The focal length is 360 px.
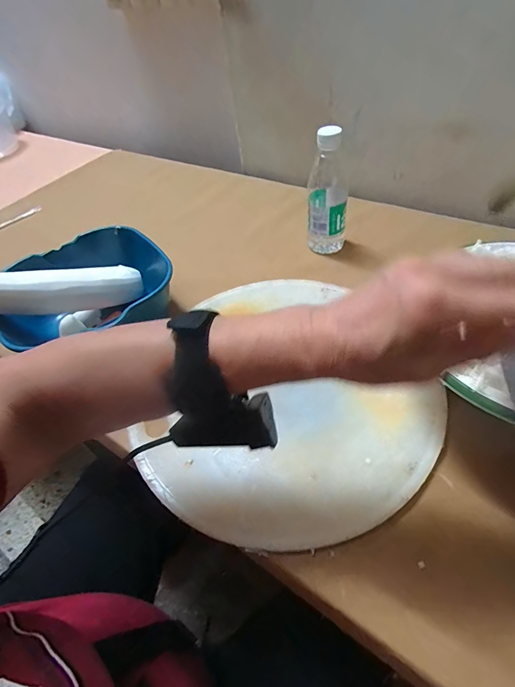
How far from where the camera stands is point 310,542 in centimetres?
30.4

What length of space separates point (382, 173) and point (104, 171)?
0.666 m

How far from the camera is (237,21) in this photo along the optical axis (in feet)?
2.088

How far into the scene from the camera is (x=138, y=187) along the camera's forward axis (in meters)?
0.829

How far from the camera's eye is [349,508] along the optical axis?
31.7cm

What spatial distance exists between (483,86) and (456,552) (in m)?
0.599

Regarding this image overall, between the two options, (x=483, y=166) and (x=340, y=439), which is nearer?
(x=340, y=439)

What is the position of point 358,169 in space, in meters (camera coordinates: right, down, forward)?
(0.183, -0.314, 0.656)

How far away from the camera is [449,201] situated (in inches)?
24.87

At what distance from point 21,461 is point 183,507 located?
0.534 ft

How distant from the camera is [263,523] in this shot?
1.034ft

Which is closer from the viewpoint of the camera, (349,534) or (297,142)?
(349,534)

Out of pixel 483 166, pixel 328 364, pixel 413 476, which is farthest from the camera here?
pixel 483 166

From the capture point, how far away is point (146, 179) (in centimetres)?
84.3

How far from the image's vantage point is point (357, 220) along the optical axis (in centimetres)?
60.3

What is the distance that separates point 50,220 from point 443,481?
0.925 metres

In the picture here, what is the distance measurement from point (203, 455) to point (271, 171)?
0.650 meters

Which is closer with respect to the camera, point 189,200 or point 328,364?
point 328,364

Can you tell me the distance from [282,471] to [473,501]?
0.170 m

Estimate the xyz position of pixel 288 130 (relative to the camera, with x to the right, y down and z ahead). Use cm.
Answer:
(6.1, -41.7, 71.2)

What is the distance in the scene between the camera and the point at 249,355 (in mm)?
213

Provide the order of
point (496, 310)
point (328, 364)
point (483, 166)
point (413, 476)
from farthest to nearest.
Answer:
point (483, 166)
point (413, 476)
point (328, 364)
point (496, 310)

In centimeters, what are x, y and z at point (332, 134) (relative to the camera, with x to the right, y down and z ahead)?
(9.8, -27.2, 47.1)
